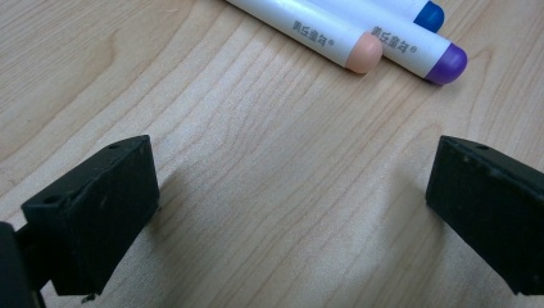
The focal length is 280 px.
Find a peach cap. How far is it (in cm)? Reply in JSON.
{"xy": [364, 53], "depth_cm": 10.4}
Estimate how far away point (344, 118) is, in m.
0.107
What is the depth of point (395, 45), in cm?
10.7
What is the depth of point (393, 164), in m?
0.100
